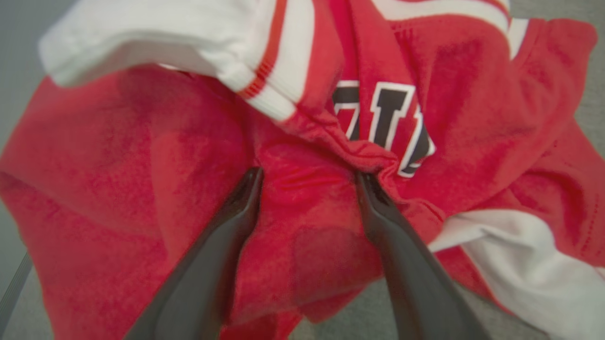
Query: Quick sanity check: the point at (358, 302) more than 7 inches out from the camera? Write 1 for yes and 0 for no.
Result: 0
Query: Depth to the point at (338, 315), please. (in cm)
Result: 9.6 centimeters
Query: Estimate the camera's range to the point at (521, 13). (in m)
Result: 0.132 meters
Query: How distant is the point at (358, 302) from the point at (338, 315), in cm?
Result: 1.0 centimeters
